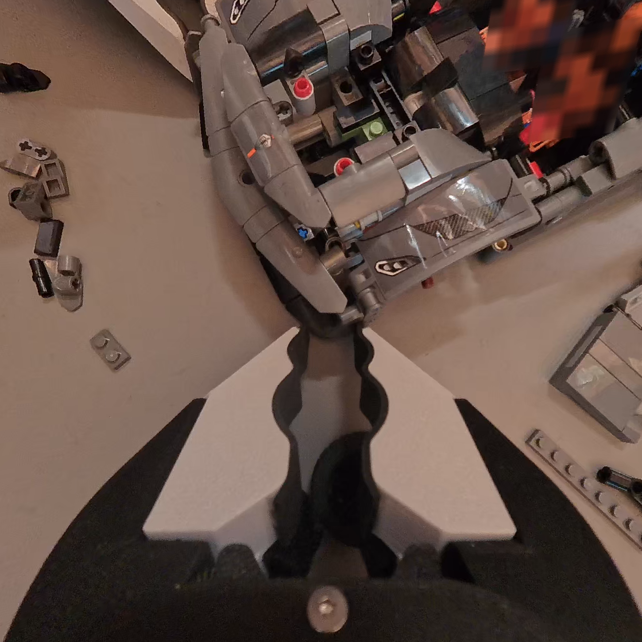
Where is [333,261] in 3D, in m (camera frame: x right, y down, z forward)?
(0.005, -0.019, 0.125)

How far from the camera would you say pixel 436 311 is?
0.160 m

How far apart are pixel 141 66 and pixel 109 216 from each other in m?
0.076

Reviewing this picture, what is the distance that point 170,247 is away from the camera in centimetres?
16.7

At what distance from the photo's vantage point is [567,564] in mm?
53

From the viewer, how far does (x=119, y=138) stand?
0.179m

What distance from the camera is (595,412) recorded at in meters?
0.143

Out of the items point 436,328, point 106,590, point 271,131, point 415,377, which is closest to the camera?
point 106,590

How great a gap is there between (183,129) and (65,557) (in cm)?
17.9

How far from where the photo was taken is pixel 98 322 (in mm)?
157

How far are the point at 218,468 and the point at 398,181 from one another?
0.314ft

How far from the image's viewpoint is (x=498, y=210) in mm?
116

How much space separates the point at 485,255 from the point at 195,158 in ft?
0.459

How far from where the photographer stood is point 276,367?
0.345ft

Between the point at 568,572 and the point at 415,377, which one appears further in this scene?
the point at 415,377

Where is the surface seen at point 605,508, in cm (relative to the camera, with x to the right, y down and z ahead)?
(11.8, 7.9, 13.5)

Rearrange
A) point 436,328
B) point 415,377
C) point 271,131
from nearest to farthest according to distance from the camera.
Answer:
1. point 415,377
2. point 271,131
3. point 436,328

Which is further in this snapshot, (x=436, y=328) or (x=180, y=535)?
(x=436, y=328)

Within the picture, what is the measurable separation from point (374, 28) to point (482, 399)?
14.2 cm

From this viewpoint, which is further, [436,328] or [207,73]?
[436,328]

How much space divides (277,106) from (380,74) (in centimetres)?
3.9

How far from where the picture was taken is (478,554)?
0.178ft

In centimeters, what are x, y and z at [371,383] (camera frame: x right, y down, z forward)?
(1.5, 1.9, 10.0)
